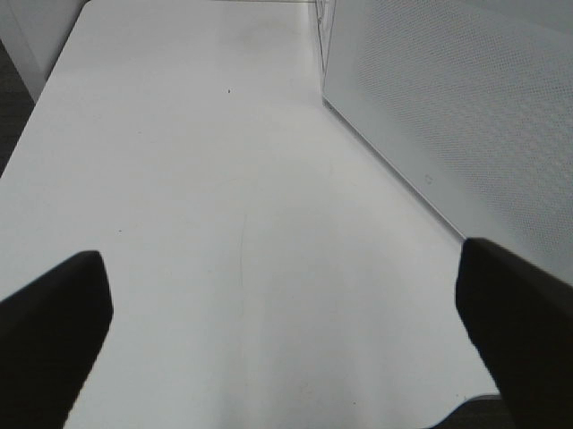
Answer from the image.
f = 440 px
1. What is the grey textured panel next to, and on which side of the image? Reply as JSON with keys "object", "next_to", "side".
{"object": "grey textured panel", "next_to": "pale flat surface", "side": "right"}
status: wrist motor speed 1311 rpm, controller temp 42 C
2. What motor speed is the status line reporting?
The wrist motor speed is reported as 1311 rpm.
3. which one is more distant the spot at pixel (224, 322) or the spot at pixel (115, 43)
the spot at pixel (115, 43)
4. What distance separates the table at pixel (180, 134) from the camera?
approx. 50.4 cm
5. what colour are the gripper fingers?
Black
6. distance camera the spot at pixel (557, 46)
approx. 26.6 cm
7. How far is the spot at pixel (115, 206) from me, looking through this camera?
approx. 43.8 cm
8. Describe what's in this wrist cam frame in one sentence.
A mostly bare, pale grey-white flat surface with a few dark specks, a grey finely textured panel at the upper right, and dark gripper fingers at the lower left and right edges.
